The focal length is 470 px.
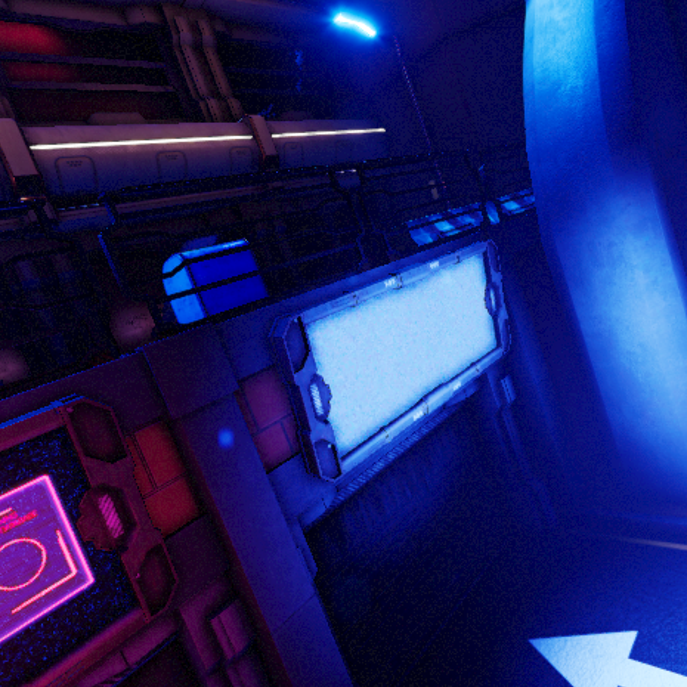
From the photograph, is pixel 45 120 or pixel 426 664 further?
pixel 45 120

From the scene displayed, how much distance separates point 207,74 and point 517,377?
33.2ft

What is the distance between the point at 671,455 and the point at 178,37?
1284cm

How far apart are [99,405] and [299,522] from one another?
2.58 metres

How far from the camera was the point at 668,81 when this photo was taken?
29.8 ft

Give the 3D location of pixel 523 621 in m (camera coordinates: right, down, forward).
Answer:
(2.31, 3.56, 5.98)

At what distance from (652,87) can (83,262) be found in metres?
9.47

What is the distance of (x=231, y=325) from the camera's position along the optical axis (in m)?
4.02

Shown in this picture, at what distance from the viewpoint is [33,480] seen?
9.08ft

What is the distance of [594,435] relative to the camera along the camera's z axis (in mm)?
8958

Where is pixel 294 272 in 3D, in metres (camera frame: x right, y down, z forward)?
(-1.25, -1.80, 12.15)

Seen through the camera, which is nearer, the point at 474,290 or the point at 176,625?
the point at 176,625

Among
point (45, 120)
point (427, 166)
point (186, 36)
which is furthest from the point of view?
point (427, 166)

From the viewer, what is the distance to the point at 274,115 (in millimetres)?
13091

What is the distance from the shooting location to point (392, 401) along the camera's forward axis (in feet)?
16.4

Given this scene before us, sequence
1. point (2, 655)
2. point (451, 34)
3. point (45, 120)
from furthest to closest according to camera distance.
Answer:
point (451, 34), point (45, 120), point (2, 655)

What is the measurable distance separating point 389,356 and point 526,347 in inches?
127

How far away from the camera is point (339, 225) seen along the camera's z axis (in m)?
14.1

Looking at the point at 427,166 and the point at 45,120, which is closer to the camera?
the point at 45,120

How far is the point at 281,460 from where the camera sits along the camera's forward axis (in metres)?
4.46

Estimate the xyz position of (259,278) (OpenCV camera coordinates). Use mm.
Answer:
(-945, -724, 5332)

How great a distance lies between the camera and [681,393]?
20.8 feet

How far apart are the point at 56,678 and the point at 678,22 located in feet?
47.9
